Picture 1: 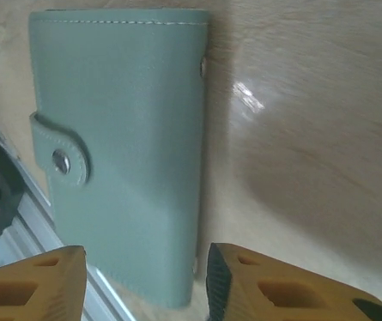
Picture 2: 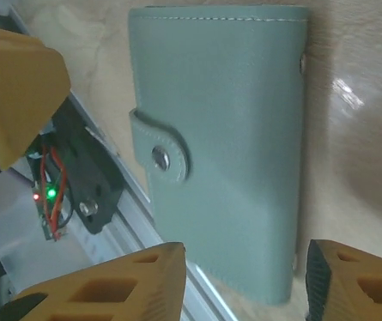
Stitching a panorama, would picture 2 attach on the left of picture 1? yes
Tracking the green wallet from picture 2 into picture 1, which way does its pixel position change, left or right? left
